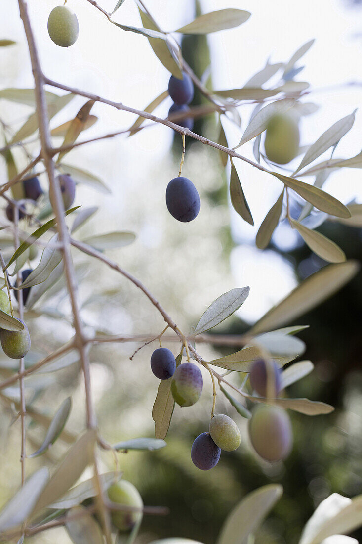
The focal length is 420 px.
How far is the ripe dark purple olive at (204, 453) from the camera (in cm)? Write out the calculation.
Opposite edges: (205, 432), (205, 470)
Physical span ≈ 2.4 cm
Span in pixels = 470 - 432 = 38 px
Distance from the camera = focal length · physical span / span in pixels = 420 · 2.4 / 38 = 26.5 cm
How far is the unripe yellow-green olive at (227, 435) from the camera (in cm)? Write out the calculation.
Opposite edges: (224, 414), (224, 450)
Physical span ≈ 2.2 cm
Span in pixels = 450 - 414 = 36 px
Distance from the camera = focal length · physical span / span in pixels = 420 · 2.2 / 36 = 25.7 cm
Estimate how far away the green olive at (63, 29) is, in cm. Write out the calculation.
Opposite edges: (64, 5), (64, 47)
Physical span ≈ 3.2 cm
Span in pixels = 47 - 5 = 42 px
Distance from the camera = focal length · physical span / span in pixels = 420 · 3.2 / 42 = 32.0 cm
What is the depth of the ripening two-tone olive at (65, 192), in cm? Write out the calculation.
Opposite edges: (61, 174), (69, 208)
Physical span ≈ 3.2 cm
Span in pixels = √((69 - 61)² + (208 - 174)²) = 35 px
Distance from the camera = focal length · physical span / span in pixels = 420 · 3.2 / 35 = 38.4 cm
